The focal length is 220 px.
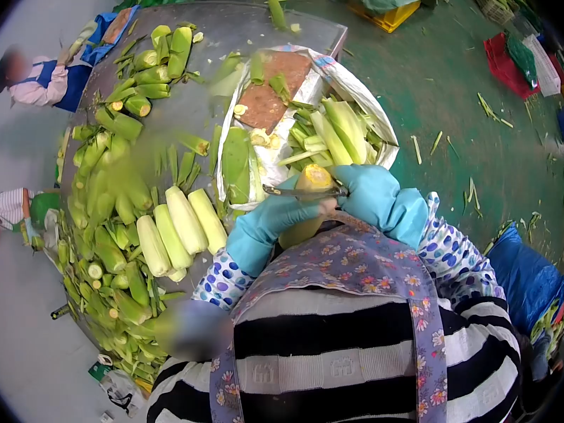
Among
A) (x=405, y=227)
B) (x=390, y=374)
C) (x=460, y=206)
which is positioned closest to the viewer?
(x=390, y=374)

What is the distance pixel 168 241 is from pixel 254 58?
53.6 cm

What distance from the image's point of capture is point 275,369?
146mm

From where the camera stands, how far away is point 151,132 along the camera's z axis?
624 millimetres

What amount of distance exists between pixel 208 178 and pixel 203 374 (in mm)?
532

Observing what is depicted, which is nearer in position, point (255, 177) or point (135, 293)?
point (255, 177)

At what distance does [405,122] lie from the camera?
1.228m

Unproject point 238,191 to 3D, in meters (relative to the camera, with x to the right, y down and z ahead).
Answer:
(-0.105, -0.049, 0.516)

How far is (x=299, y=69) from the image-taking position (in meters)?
0.459

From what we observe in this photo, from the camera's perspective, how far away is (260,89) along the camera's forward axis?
484mm

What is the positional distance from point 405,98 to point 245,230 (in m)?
1.508

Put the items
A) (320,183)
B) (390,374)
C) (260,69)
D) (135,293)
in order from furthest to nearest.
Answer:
(135,293)
(260,69)
(320,183)
(390,374)

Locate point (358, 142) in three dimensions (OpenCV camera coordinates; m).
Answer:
(0.207, -0.184, 0.534)

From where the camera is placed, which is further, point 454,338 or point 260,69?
point 260,69

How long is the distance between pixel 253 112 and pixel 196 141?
19.4cm

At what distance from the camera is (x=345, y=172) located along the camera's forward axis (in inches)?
12.31

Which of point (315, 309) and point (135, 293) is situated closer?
point (315, 309)

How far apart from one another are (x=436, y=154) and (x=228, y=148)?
1453 millimetres

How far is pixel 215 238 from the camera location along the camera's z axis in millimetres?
562

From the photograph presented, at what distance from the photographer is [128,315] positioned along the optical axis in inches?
24.77

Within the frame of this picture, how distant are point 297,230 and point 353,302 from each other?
0.756ft

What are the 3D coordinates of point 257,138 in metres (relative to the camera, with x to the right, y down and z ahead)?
(-0.058, -0.176, 0.501)

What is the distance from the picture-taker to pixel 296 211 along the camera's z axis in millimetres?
335
